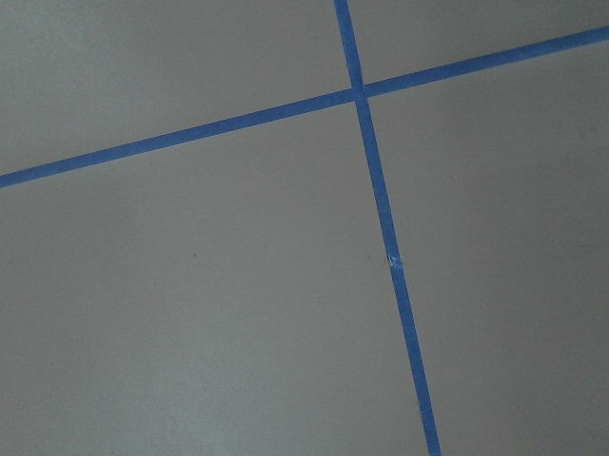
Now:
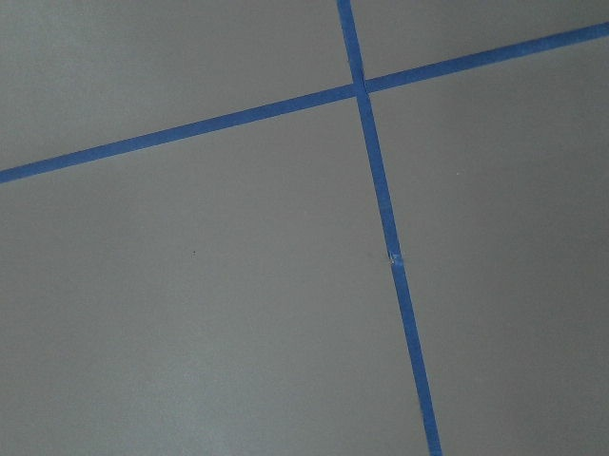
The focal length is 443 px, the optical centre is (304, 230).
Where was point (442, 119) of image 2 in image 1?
[440, 123]
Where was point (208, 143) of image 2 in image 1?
[209, 148]
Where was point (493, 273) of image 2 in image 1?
[491, 275]
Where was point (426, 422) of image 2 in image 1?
[425, 423]
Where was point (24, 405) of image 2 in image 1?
[26, 407]
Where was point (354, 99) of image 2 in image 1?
[353, 103]
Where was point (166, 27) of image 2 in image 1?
[167, 32]
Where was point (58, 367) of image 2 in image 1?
[60, 369]
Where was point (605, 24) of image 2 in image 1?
[601, 28]
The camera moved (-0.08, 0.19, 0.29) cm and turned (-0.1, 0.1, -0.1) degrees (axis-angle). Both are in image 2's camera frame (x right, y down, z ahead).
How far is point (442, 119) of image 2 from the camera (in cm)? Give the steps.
In image 1: (440, 123)
Lens distortion: small
Without the rotation = (440, 123) rotated by (0.1, -0.1, 0.1) degrees = (439, 122)
Disparity in x = 439 − 442 = -3 px, too small to triangulate
Estimated depth ≈ 33.6 cm
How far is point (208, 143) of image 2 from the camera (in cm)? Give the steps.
In image 1: (209, 148)
Lens distortion: small
Without the rotation = (209, 148) rotated by (0.1, -0.1, 0.1) degrees = (208, 147)
Disparity in y = 147 − 143 = 4 px, too small to triangulate
Estimated depth ≈ 35.5 cm
